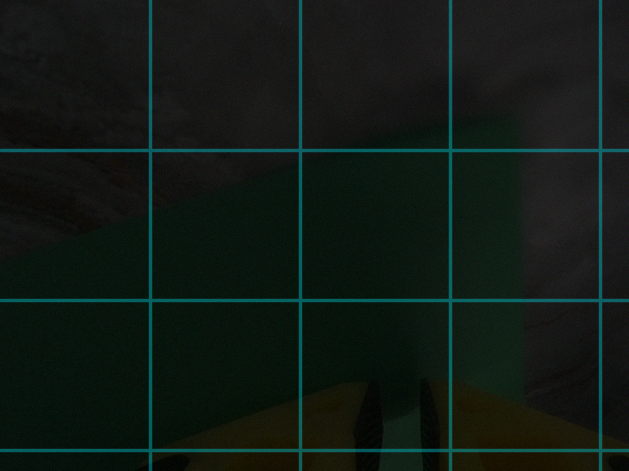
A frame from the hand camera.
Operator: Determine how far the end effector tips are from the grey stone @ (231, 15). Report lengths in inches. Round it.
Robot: The gap between the jaw tips and the grey stone @ (231, 15) is about 3 inches.
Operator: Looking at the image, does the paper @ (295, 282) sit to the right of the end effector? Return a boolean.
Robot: False
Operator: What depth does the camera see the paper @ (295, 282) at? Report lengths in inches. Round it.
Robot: From where the picture was taken, the paper @ (295, 282) is about 3 inches away.
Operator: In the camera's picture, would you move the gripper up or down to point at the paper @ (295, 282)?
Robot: To point right at the paper @ (295, 282), the image-frame shift for the gripper is up.
